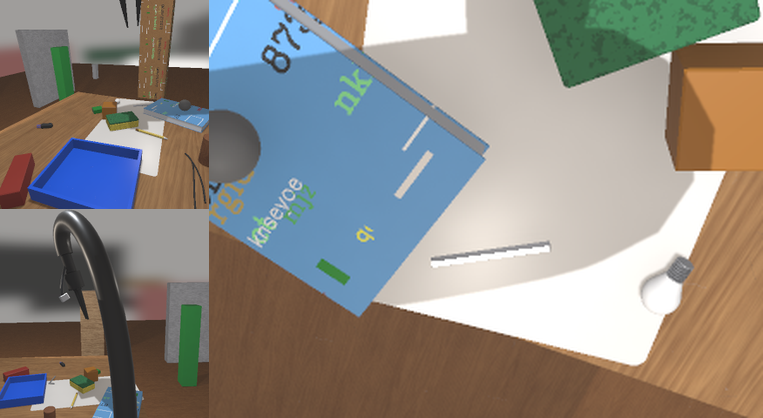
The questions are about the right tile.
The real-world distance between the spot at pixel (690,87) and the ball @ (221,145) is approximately 236 mm.
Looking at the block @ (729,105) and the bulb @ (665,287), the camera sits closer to the block.
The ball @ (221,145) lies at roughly 362 mm from the camera.
